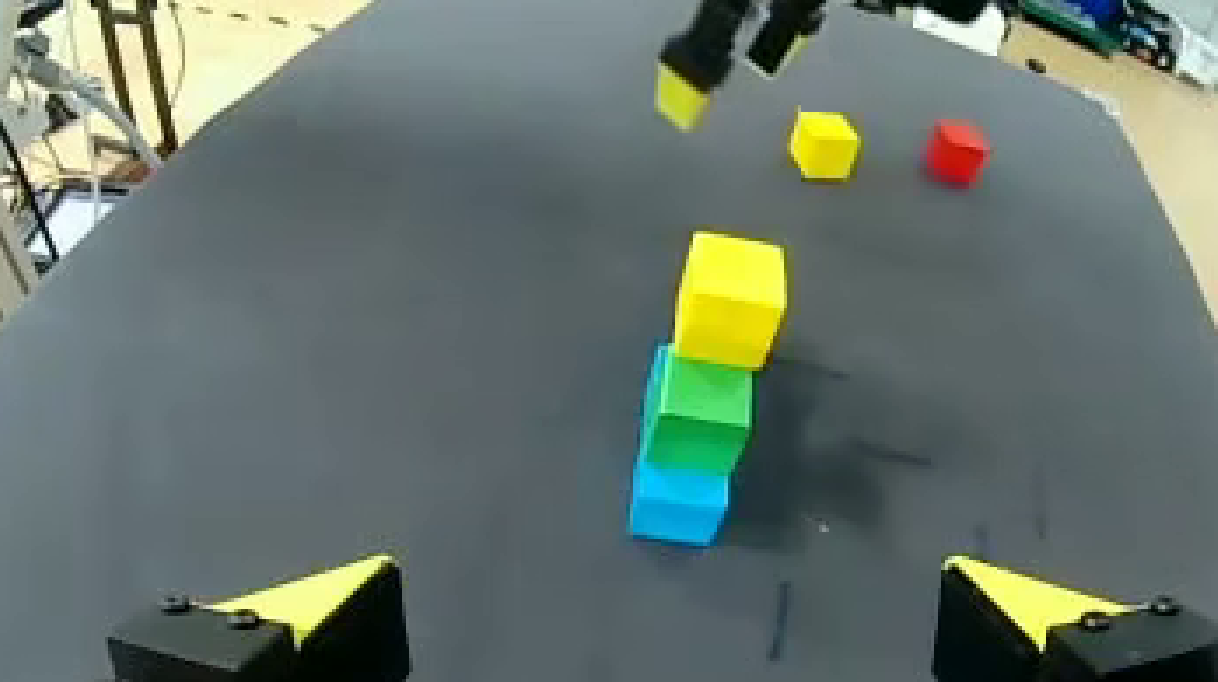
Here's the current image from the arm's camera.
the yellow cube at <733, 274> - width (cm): 3.2
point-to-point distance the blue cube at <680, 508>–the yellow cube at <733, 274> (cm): 8.1
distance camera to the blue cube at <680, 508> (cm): 24.5
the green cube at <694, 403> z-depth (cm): 23.3
